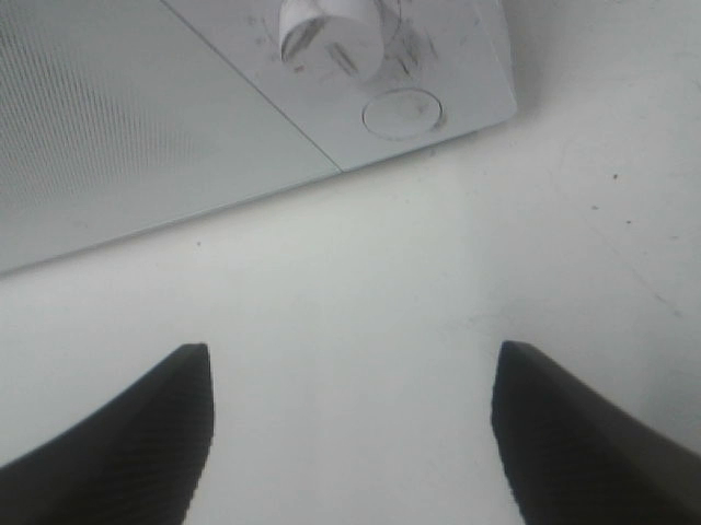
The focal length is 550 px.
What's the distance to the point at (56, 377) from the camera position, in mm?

around 354 millimeters

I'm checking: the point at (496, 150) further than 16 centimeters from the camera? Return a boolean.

true

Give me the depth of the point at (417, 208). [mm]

around 281 millimeters

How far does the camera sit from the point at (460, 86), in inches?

around 9.1 inches

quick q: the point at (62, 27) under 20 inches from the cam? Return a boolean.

true

